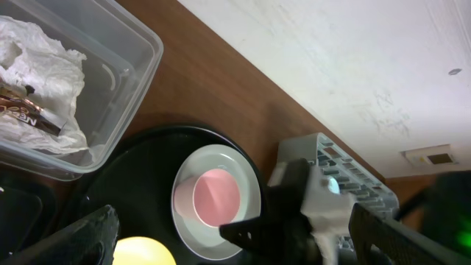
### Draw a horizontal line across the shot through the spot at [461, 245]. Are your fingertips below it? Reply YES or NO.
NO

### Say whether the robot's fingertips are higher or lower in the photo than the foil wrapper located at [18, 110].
lower

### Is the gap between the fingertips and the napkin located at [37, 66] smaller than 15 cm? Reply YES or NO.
NO

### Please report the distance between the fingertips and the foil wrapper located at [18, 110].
~27.9 cm

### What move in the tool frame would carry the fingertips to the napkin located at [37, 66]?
left by 21.3 cm / up by 2.5 cm / forward by 18.8 cm

